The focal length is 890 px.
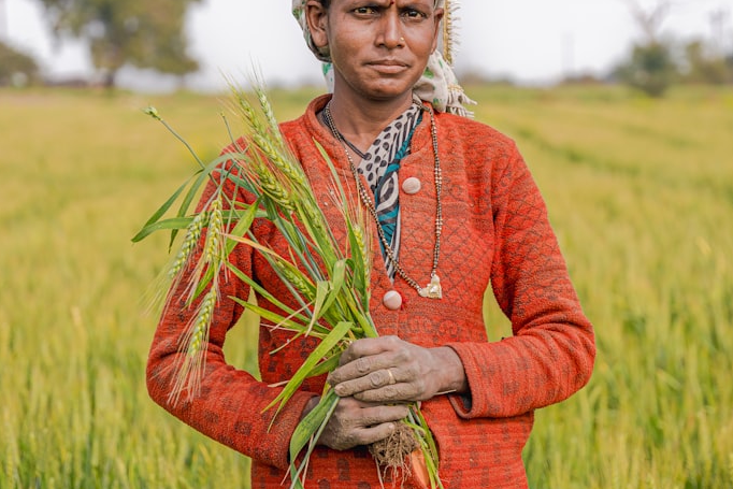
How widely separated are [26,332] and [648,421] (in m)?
2.40

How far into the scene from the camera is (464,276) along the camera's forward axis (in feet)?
4.67

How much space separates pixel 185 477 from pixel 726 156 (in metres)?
9.45

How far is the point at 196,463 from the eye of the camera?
239 cm

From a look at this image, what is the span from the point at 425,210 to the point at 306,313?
0.82ft

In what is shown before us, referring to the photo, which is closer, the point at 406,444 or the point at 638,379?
the point at 406,444

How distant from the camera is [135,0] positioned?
4897 cm

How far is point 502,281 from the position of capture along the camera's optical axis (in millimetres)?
1507

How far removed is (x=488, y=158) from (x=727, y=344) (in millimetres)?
2399

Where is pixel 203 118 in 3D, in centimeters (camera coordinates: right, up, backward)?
(-381, 295, -2088)

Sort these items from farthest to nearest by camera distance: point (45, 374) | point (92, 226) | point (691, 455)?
1. point (92, 226)
2. point (45, 374)
3. point (691, 455)

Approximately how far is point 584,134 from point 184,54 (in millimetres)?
42015

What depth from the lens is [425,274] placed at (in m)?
1.40

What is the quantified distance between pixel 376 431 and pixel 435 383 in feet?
0.36

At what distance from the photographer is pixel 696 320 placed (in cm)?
369

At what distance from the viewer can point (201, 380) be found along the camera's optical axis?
4.53 ft

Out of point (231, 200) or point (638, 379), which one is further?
point (638, 379)

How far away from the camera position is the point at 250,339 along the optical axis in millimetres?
3656

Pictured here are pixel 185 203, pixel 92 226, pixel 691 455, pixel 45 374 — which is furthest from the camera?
pixel 92 226

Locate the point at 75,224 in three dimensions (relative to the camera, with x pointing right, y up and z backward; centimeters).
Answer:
(-203, 14, -627)

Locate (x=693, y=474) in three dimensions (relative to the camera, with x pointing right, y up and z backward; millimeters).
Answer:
(877, -615, -2424)

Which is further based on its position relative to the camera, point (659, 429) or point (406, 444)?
point (659, 429)

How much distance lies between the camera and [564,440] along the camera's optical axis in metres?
2.72
